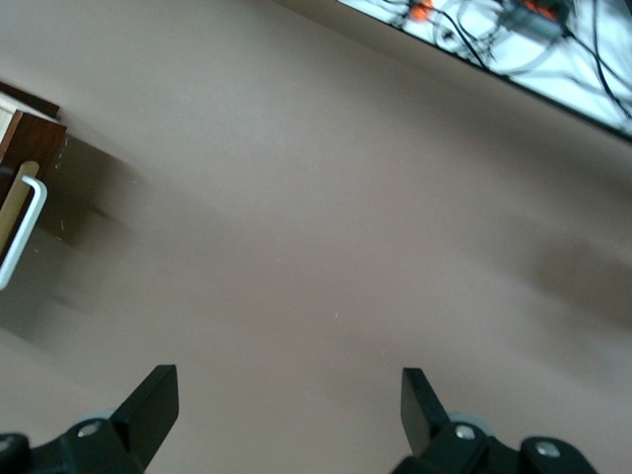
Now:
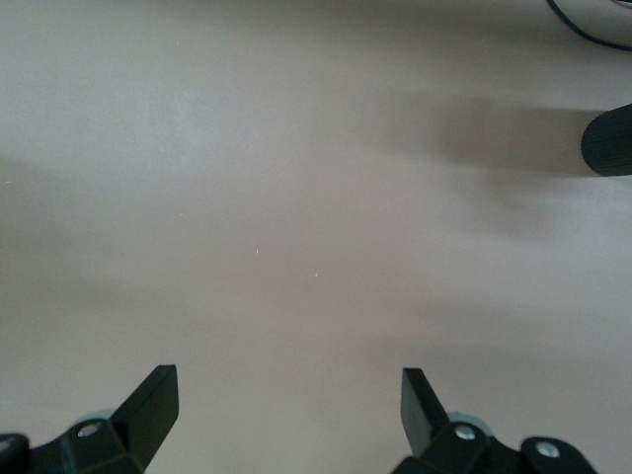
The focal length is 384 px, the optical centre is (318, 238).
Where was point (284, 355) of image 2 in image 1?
[330, 416]
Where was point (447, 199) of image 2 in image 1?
[525, 322]
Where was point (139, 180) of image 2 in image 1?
[251, 217]
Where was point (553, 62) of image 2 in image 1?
out of view
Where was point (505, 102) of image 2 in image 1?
[603, 251]
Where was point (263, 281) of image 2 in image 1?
[332, 343]
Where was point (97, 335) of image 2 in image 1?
[163, 342]
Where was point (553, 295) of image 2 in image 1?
[599, 442]
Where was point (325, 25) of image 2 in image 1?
[462, 135]
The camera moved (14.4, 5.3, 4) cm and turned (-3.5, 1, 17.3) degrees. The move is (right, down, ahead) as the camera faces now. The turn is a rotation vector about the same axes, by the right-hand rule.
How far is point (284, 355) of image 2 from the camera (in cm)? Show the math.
Same point in image 1: (330, 416)
Lens distortion: small
Corrected for the turn = (330, 416) rotated by (3.5, -1, -17.3) degrees = (371, 378)
Disparity in x = 371 - 284 = 87 px
Pixels from centre = 371 - 318 = 53 px
Depth = (focal length × move right - pixels from centre × move ahead) / disparity = (384 × 14.4 - 53 × 4) / 87 = (5529.6 - 212) / 87 = 5317.6 / 87 = 61.1 cm
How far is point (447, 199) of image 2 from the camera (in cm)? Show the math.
Same point in image 1: (525, 322)
Lens distortion: small
Corrected for the turn = (525, 322) rotated by (3.5, -1, -17.3) degrees = (527, 234)
Disparity in x = 527 - 447 = 80 px
Pixels from centre = 527 - 318 = 209 px
Depth = (focal length × move right - pixels from centre × move ahead) / disparity = (384 × 14.4 - 209 × 4) / 80 = (5529.6 - 836) / 80 = 4693.6 / 80 = 58.7 cm
